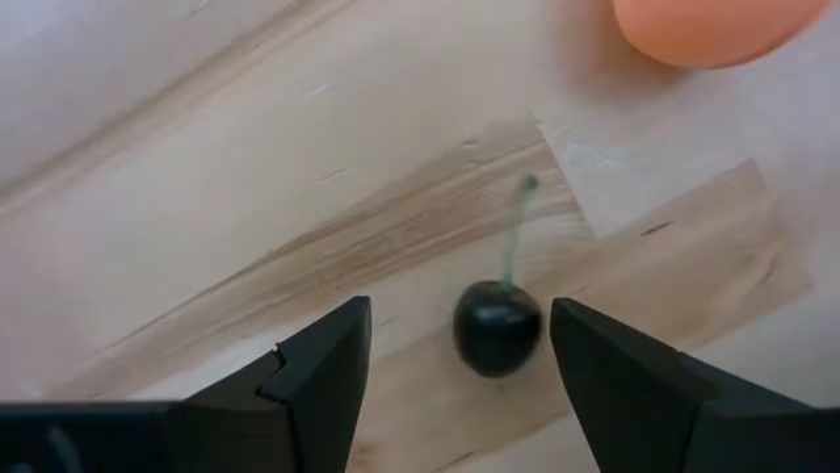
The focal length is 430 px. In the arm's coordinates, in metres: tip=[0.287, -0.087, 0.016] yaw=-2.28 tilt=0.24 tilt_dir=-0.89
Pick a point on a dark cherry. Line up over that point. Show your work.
Dark cherry: pixel (496, 313)
Going straight down, the gripper lands at: (446, 278)
Offset right in the picture: about 0.014 m
Offset up in the picture: about -0.007 m
Picture right, in the arm's axes = (cos(yaw), sin(yaw)) = (cos(-2.28), sin(-2.28)) = (-0.651, -0.759)
Picture up, in the arm's axes = (-sin(yaw), cos(yaw)) = (0.759, -0.651)
Move = offset right * picture right + offset up * picture up = 0.014 * (-0.651, -0.759) + (-0.007) * (0.759, -0.651) = (-0.014, -0.006) m
New position = tip + move = (0.287, -0.087) + (-0.014, -0.006) = (0.273, -0.093) m
Length of the move = sqrt((-0.014)^2 + (-0.006)^2) = 0.015 m
Lined up before the move (within 0.02 m)? 0.015 < 0.02, so yes
